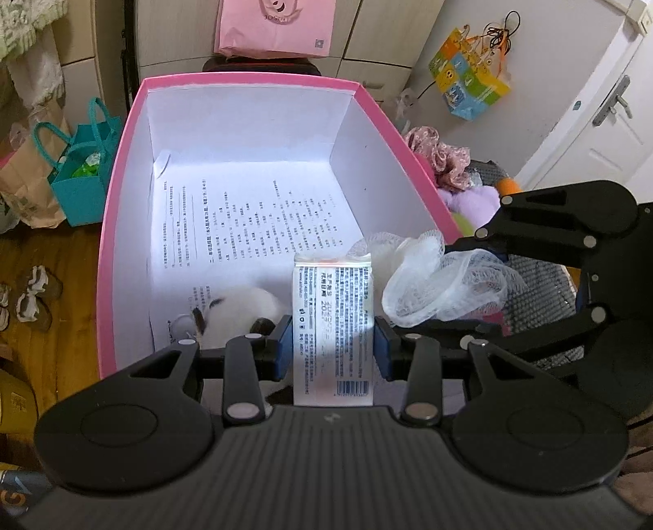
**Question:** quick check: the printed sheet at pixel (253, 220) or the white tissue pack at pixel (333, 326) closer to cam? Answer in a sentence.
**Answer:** It looks like the white tissue pack is nearer.

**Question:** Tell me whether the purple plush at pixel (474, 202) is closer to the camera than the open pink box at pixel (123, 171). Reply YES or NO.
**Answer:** NO

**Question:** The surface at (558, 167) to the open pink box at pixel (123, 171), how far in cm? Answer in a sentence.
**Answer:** The distance is about 110.2 cm.

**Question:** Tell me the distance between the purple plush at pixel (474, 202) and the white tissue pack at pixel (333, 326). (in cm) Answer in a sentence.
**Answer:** I'd say 27.2 cm.

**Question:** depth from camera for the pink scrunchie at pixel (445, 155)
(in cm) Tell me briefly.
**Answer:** 33.3 cm.

